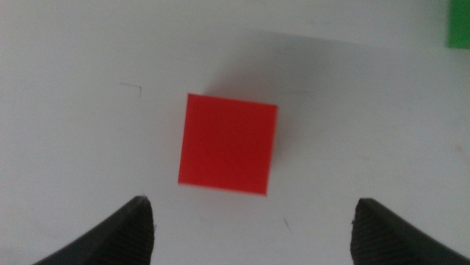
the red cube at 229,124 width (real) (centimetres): 5
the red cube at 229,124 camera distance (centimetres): 18
